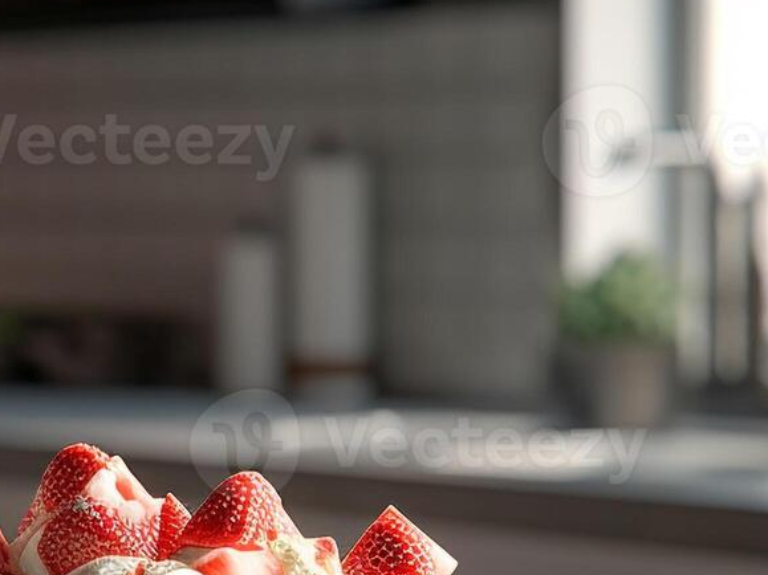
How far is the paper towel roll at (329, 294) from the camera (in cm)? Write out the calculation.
Edges: (329, 151), (329, 407)
Actual size: about 35.3 cm
Size in pixels = 407 - 151 = 256 px
Focal length: about 2460 px
Distance from the camera = focal length * actual size / size in pixels = 2460 * 35.3 / 256 = 339.2 cm
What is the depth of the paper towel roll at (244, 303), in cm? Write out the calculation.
Edges: (248, 232), (248, 391)
Actual size: about 22.4 cm
Size in pixels = 391 - 232 = 159 px
Distance from the camera = focal length * actual size / size in pixels = 2460 * 22.4 / 159 = 346.6 cm
